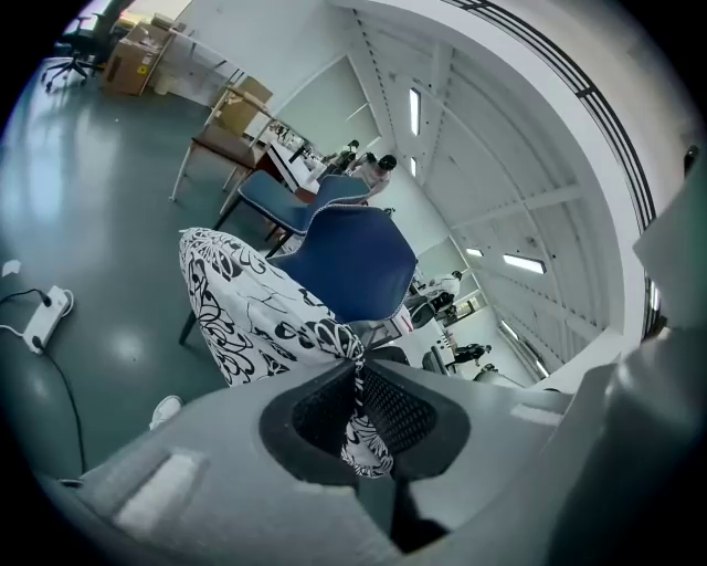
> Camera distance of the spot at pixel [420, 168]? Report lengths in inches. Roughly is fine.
164 in
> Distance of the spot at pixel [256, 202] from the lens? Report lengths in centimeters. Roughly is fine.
64 cm
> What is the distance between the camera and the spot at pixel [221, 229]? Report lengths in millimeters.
875 mm
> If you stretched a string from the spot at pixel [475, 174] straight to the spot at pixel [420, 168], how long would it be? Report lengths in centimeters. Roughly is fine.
226 cm
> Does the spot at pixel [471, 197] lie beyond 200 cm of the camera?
yes
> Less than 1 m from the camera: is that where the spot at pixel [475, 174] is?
no
